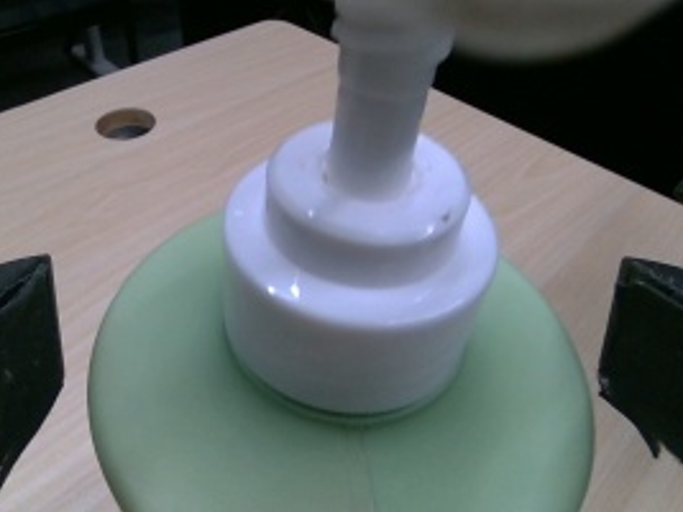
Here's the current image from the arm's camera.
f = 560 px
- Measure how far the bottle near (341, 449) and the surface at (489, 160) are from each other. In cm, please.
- Around 41.4 cm.
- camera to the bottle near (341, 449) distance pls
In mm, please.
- Around 78 mm.
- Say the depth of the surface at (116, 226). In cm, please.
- 36.4 cm from the camera.
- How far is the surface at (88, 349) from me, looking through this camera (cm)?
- About 29.3 cm from the camera.
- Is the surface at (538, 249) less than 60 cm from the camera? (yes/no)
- yes
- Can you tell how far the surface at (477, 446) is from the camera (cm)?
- 8.2 cm, roughly.
